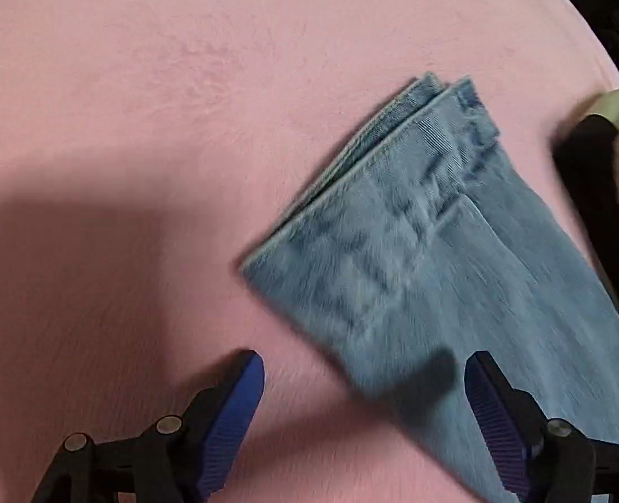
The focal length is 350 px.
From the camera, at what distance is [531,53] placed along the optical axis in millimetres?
223

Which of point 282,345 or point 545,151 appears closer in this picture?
point 282,345

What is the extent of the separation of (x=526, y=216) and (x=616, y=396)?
14.8 cm

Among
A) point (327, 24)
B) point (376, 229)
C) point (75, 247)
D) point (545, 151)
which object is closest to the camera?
point (75, 247)

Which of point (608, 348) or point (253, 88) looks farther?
point (608, 348)

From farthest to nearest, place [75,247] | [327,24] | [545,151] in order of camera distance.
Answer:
[545,151]
[327,24]
[75,247]

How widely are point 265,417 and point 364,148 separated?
3.81 inches

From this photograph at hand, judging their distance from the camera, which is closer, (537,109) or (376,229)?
(376,229)

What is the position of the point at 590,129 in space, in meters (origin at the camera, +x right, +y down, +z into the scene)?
(0.209, -0.098, 0.189)

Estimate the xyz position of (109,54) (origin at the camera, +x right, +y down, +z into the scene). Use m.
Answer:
(-0.077, -0.073, 0.099)

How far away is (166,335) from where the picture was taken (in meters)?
0.091

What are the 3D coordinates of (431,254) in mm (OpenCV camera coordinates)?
(45, 1, 125)

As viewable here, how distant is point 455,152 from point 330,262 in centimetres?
8.0

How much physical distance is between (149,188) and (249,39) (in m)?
0.073

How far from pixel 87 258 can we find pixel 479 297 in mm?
141

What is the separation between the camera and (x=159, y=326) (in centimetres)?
9.1

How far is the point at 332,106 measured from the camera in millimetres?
125

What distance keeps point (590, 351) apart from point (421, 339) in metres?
0.131

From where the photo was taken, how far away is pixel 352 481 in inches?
3.81

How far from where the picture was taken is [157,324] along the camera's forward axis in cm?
9.1

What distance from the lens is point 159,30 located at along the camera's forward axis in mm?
107

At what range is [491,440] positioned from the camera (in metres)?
0.079

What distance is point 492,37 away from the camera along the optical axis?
195mm
